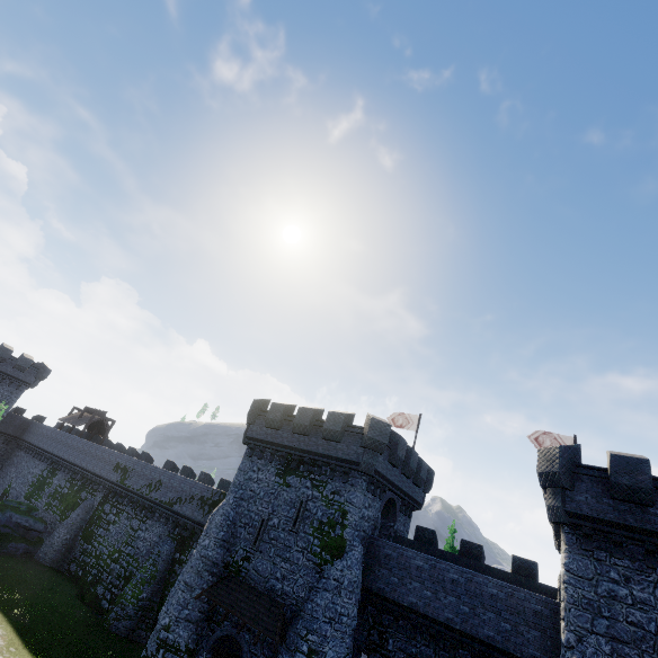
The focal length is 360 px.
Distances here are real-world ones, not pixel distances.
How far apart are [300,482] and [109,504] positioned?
2358 cm

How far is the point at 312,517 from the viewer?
21413mm

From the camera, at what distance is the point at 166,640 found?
20.3 m

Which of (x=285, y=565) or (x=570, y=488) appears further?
(x=285, y=565)

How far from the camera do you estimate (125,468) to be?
3607 centimetres

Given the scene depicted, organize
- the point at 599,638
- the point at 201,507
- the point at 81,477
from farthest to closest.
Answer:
1. the point at 81,477
2. the point at 201,507
3. the point at 599,638

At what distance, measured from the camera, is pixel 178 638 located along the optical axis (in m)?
20.3

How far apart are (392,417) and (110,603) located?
2667 cm

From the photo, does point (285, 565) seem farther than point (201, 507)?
No

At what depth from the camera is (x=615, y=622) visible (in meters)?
13.5

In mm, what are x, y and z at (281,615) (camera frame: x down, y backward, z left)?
(14867, -18726, 2447)

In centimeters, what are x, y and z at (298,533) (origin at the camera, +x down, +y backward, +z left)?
(1212, -2131, 180)

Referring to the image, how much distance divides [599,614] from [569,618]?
1.09 m

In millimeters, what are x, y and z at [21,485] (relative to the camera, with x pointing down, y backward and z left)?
(19054, -44181, 37021)

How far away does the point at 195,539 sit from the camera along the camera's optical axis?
91.7ft

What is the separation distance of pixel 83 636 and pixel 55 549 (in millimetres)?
13935

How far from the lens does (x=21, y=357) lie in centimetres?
4805

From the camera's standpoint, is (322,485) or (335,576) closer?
(335,576)

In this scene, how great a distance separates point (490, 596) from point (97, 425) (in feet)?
164

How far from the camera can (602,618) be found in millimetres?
13749

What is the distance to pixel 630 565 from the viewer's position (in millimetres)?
14169

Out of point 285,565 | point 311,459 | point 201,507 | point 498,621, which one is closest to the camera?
point 498,621

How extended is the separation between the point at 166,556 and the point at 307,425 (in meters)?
16.0
